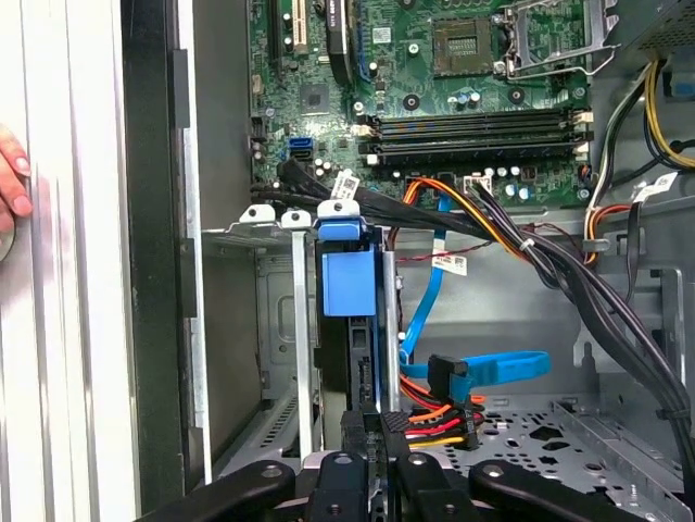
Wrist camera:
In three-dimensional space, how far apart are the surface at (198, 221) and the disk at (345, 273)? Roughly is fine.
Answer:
~6 cm
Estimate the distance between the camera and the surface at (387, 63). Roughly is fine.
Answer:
~32 cm
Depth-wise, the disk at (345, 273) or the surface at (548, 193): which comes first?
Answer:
The disk at (345, 273)
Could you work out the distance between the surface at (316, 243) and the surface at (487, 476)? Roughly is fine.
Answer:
~11 cm
